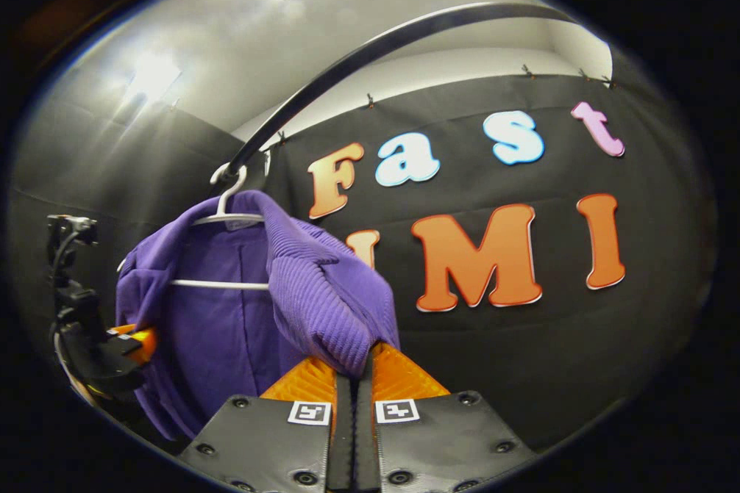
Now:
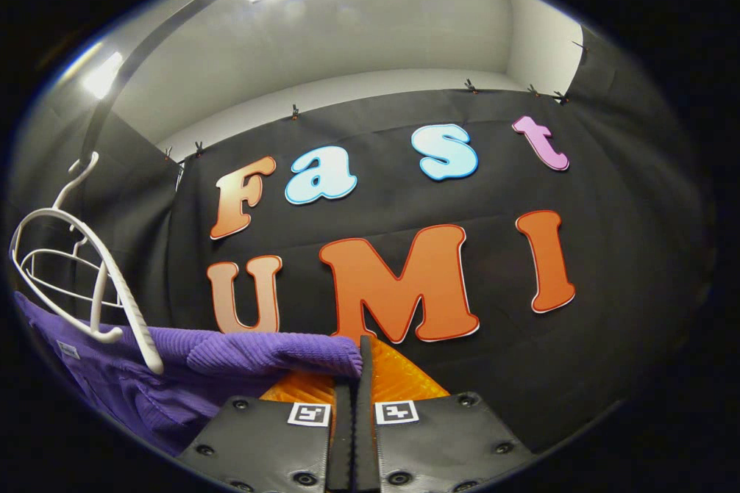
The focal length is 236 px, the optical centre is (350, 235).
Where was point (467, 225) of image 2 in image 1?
[535, 205]
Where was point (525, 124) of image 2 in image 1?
[583, 110]
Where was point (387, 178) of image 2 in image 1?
[465, 163]
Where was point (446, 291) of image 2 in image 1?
[517, 262]
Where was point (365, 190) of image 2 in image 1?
[447, 173]
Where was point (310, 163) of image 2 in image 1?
[395, 149]
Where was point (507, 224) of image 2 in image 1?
[569, 205]
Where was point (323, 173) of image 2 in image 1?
[408, 157]
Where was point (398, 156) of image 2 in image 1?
[473, 142]
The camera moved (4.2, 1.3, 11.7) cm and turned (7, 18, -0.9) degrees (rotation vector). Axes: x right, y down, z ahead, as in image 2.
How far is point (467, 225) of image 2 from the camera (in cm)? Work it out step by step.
Same point in image 1: (535, 205)
Lens distortion: too large to triangulate
Depth ~ 53.5 cm
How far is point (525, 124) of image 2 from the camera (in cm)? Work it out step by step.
Same point in image 1: (583, 110)
Lens distortion: too large to triangulate
Depth ~ 56.3 cm
